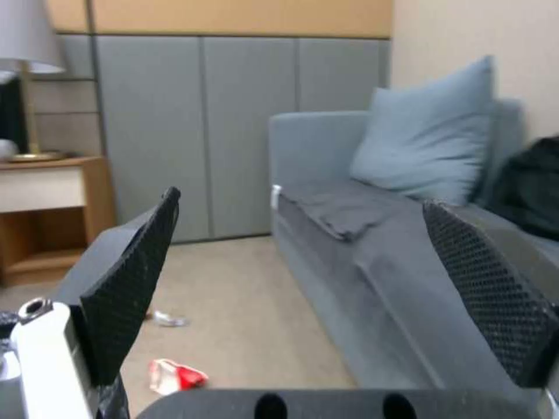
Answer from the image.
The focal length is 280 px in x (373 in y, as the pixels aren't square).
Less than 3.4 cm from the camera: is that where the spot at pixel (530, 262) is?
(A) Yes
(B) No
B
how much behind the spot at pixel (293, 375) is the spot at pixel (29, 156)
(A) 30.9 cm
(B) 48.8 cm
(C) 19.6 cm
B
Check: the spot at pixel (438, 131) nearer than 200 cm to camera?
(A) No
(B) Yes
B
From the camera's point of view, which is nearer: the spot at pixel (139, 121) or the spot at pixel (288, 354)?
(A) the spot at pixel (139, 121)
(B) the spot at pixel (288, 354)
B
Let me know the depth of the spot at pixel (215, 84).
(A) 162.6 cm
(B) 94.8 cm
A
